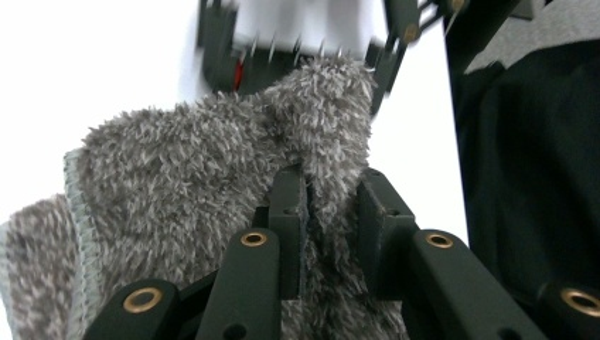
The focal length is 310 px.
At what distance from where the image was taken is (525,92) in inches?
10.01

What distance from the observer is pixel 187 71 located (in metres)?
0.164

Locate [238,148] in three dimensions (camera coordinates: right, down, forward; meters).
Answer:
(-0.021, -0.008, 0.104)

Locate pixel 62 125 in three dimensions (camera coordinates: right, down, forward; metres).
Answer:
(-0.114, -0.022, 0.147)

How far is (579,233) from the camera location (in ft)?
0.675

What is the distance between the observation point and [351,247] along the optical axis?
0.090 m

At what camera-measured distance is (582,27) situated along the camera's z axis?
3.786 feet

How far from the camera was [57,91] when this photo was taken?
0.151 metres

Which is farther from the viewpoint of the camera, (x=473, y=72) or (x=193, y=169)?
(x=473, y=72)

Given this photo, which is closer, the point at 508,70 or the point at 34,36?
the point at 34,36

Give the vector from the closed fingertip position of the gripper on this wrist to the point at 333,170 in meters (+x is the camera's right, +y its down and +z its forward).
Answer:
(0.000, -0.007, -0.023)

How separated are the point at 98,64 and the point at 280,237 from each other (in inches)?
5.88

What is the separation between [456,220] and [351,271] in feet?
0.326

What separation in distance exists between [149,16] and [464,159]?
0.834ft

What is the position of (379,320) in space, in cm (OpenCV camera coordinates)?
(2.2, 4.2, 8.5)

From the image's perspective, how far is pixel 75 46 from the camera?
0.523ft

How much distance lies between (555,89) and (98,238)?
0.324 m

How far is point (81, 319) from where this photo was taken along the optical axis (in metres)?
0.091

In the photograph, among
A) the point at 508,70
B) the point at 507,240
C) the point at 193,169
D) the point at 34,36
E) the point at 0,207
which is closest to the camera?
the point at 193,169

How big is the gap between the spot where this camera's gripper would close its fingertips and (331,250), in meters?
0.029

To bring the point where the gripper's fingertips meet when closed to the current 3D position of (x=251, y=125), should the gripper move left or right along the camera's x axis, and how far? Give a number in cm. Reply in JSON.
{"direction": "left", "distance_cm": 2.7}

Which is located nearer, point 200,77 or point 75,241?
point 75,241

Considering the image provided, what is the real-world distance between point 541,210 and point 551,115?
75mm

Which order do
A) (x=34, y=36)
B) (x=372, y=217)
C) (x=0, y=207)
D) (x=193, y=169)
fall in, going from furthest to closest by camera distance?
(x=34, y=36) > (x=0, y=207) > (x=193, y=169) > (x=372, y=217)

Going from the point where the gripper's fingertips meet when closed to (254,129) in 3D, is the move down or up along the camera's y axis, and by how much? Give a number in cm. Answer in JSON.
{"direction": "up", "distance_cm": 2.2}

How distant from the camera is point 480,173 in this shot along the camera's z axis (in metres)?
0.244

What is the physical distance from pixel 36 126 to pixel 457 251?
0.182m
